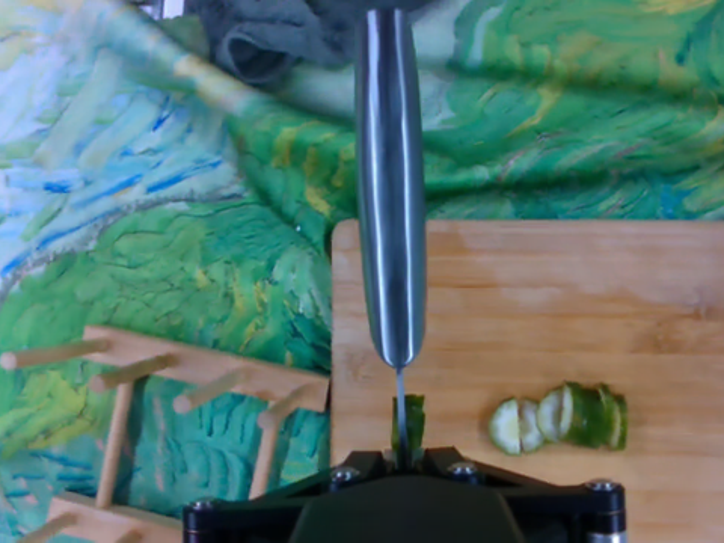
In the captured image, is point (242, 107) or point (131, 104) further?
point (131, 104)

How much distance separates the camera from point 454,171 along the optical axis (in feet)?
1.30

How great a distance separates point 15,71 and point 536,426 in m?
0.39

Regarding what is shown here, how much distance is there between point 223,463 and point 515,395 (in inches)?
7.47

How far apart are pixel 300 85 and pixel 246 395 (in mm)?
197

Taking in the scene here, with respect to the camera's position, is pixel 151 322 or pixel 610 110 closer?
pixel 610 110

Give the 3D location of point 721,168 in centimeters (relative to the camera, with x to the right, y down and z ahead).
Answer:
(21.2, -6.1, 39.0)

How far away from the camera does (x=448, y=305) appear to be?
0.41 m

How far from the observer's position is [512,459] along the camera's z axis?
15.86 inches

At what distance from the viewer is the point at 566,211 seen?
0.41m

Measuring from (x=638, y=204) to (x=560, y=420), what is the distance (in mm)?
139

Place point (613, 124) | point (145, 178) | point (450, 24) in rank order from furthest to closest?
point (145, 178) > point (450, 24) > point (613, 124)

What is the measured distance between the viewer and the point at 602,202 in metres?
0.41

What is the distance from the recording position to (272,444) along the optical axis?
0.43 meters

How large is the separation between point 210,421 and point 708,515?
12.14 inches

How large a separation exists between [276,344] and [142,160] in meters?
0.14

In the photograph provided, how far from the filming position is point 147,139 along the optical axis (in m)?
0.45

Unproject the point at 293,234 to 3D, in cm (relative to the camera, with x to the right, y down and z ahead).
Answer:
(-4.3, -2.3, 43.5)

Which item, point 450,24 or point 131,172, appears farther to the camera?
point 131,172

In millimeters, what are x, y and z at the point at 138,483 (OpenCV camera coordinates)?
(-144, 136, 450)

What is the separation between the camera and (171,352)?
43.4cm

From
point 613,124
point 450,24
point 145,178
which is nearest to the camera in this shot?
point 613,124

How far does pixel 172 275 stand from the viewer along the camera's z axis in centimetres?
44.4
